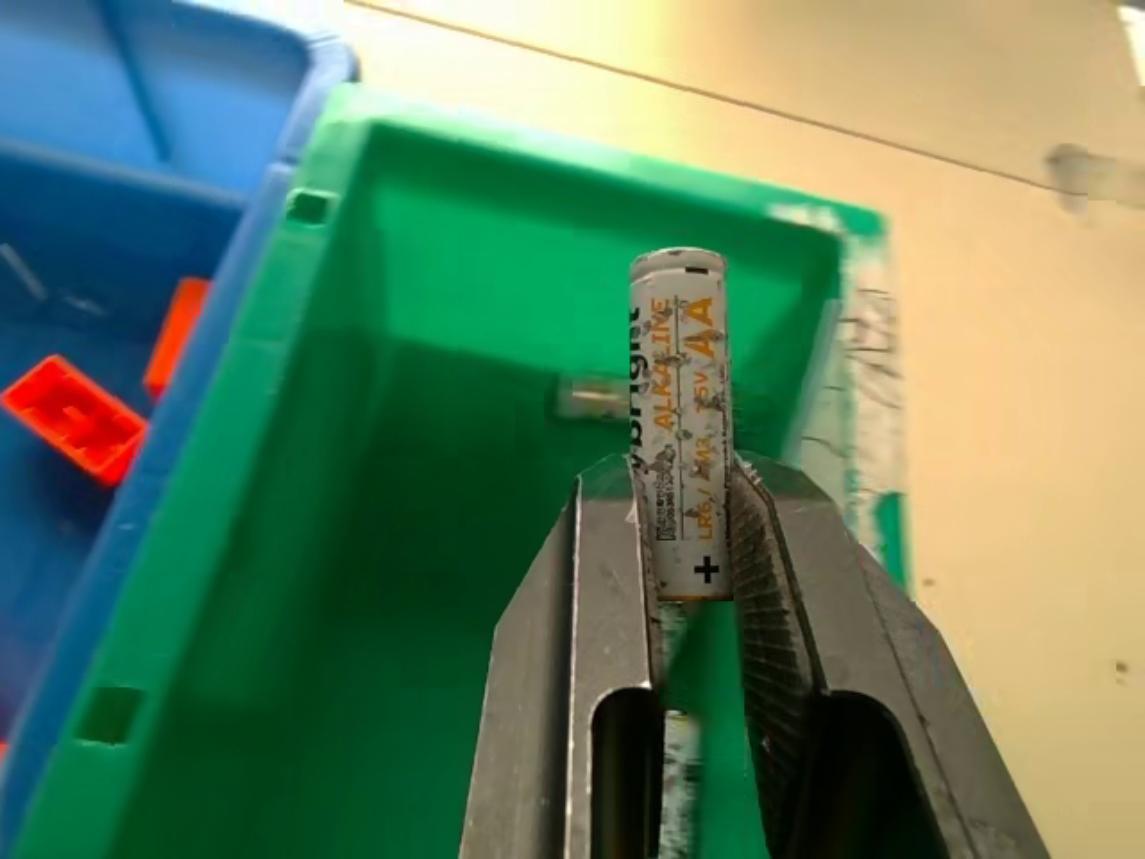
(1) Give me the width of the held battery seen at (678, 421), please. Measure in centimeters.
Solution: It's about 1.3 cm across.
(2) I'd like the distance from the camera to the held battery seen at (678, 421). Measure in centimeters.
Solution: 9.3 cm from the camera.
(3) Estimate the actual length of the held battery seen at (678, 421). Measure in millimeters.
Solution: I'd guess 47 mm.
